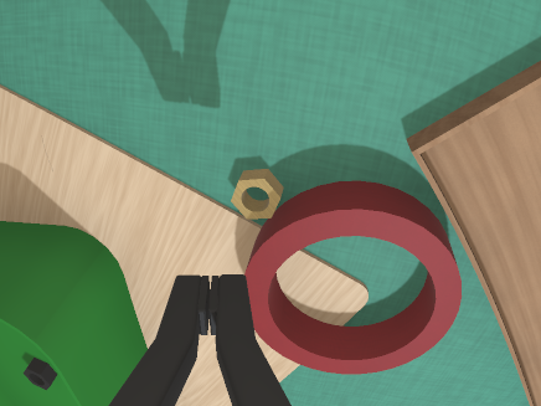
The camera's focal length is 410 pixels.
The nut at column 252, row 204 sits 18.2 centimetres from the camera.
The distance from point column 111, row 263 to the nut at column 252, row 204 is 9.1 centimetres.
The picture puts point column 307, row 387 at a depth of 25.2 centimetres.
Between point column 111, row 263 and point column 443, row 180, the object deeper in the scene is point column 111, row 263.
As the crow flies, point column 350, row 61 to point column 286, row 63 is 2.5 centimetres.
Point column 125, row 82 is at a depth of 16.7 centimetres.
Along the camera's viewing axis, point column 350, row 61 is 14.9 centimetres out.
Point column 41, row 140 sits 18.5 centimetres from the camera.
